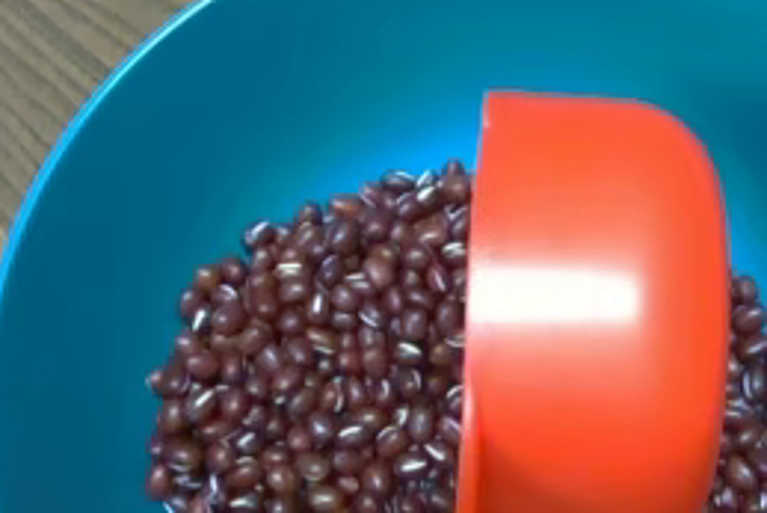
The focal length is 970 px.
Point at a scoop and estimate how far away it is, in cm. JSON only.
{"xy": [596, 217], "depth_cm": 10.4}
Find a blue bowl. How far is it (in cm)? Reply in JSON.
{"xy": [306, 84], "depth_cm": 20.2}
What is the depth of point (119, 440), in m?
0.183
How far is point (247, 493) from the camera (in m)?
0.190
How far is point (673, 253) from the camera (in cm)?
10.4
